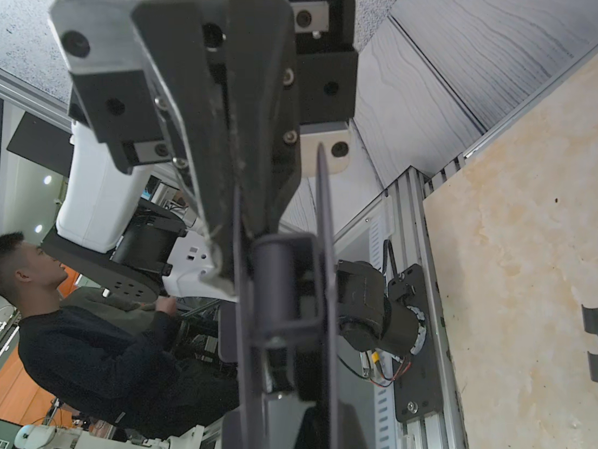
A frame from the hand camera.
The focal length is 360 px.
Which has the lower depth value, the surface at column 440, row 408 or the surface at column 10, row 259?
the surface at column 440, row 408
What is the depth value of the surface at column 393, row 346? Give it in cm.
45.4 cm
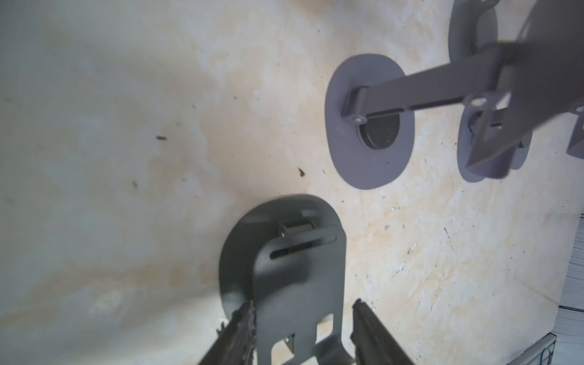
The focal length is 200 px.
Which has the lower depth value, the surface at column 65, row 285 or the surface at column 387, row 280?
the surface at column 65, row 285
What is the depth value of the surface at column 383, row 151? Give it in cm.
14.9 cm
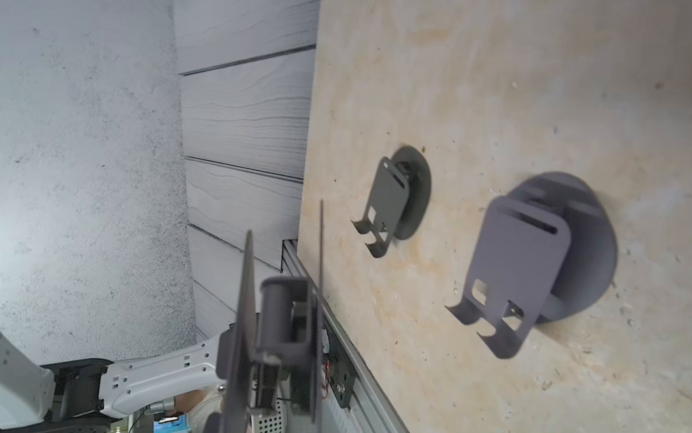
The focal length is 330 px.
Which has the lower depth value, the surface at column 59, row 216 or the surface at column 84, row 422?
the surface at column 84, row 422
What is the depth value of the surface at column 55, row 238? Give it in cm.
56.5 cm
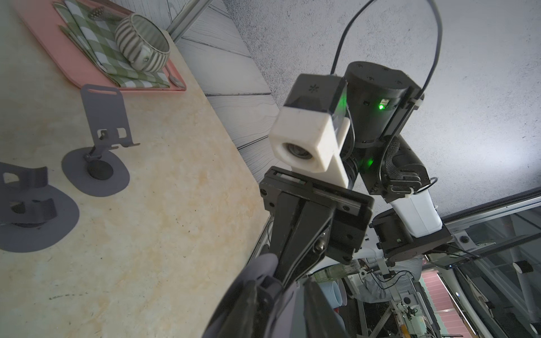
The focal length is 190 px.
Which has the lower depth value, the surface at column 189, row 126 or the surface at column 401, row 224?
the surface at column 401, row 224
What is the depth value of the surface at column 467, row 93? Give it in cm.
53.4 cm
